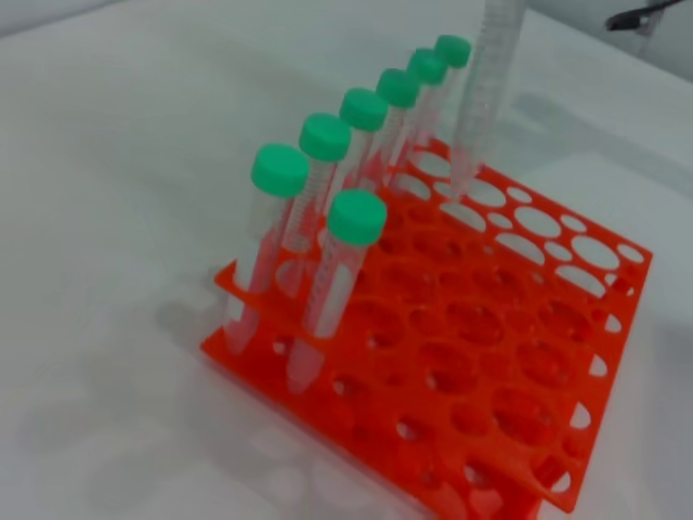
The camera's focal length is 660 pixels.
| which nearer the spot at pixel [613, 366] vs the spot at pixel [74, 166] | The spot at pixel [613, 366]. |
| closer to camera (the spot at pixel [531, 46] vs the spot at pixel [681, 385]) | The spot at pixel [681, 385]. |
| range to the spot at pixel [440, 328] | 29.2 centimeters. |
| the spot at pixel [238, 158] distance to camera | 43.3 centimeters. |
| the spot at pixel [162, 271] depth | 34.1 centimeters. |
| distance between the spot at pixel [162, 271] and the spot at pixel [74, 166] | 9.4 centimeters. |
